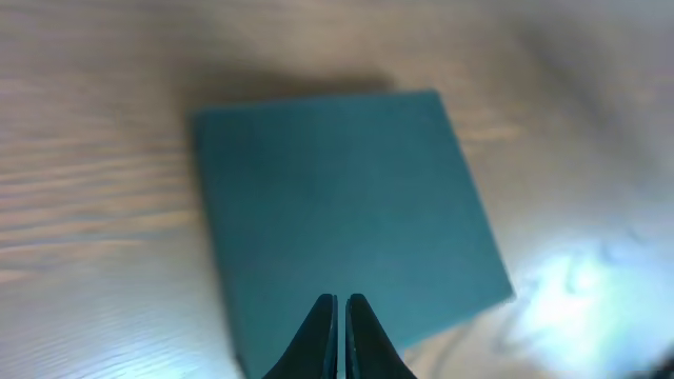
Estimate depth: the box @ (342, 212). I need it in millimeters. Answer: approximately 236 millimeters
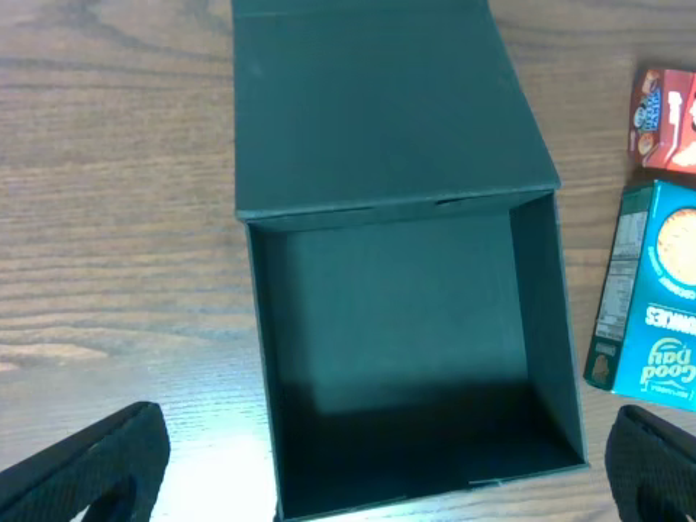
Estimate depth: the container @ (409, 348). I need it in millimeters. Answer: approximately 363 millimeters
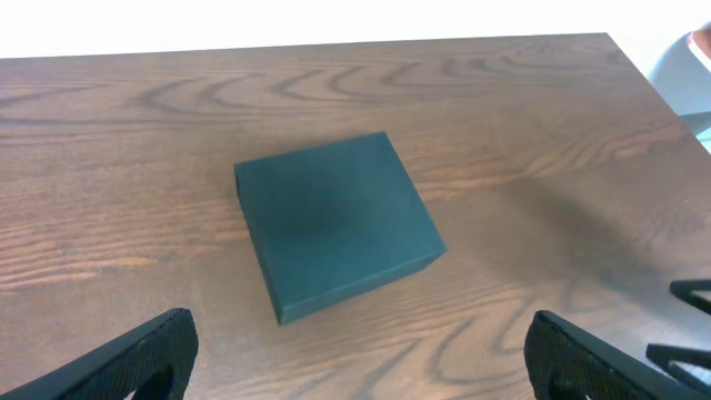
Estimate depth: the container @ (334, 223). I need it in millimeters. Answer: approximately 405 millimeters
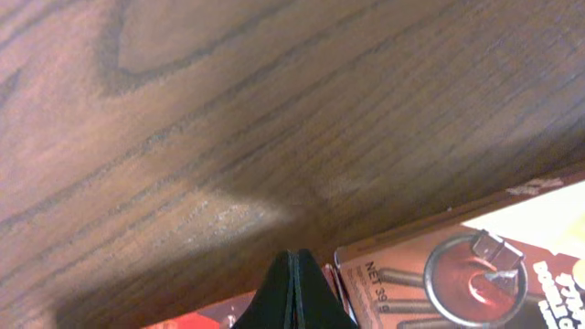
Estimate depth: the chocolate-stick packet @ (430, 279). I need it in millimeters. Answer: approximately 102 millimeters
